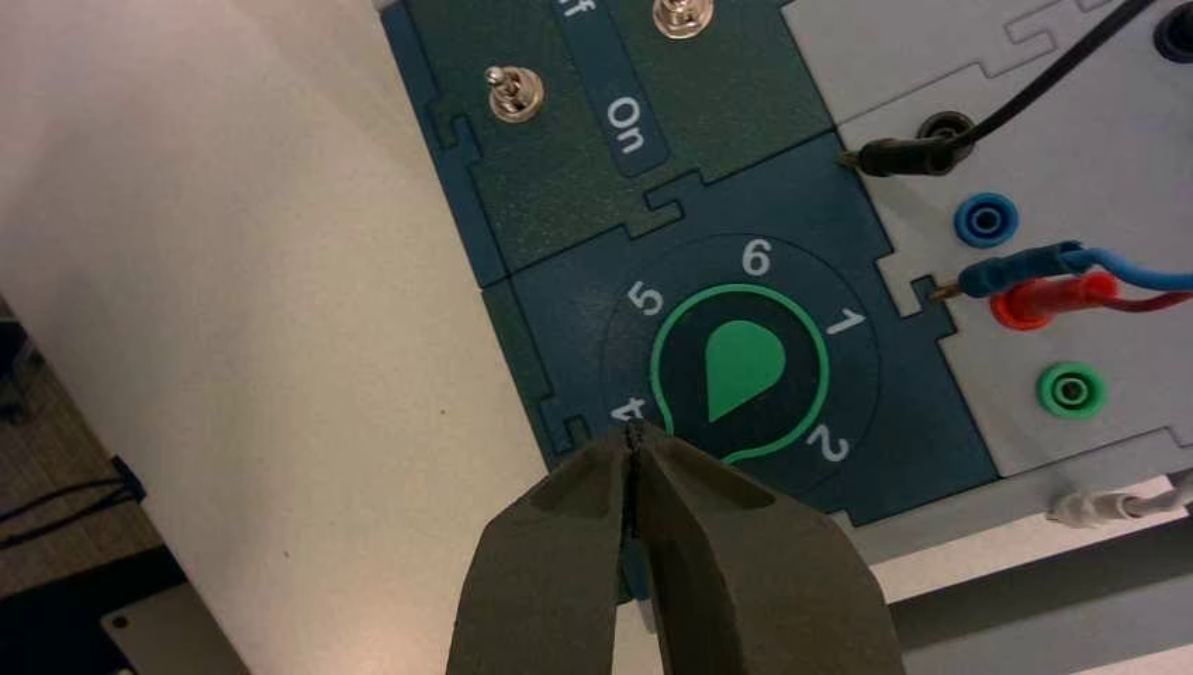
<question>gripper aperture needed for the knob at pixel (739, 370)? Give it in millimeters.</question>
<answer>It measures about 41mm.</answer>
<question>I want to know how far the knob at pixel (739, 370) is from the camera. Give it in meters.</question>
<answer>Around 0.140m.</answer>
